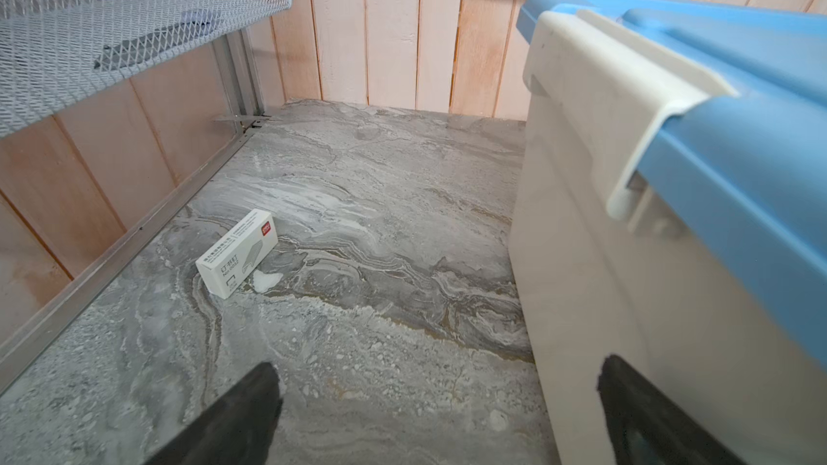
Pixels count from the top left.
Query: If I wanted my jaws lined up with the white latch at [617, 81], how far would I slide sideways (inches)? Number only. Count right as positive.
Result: 1.9
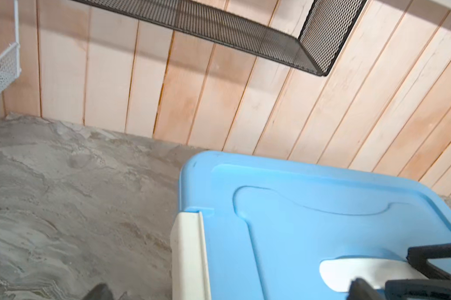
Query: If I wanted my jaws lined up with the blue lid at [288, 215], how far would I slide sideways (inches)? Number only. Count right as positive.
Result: 2.2
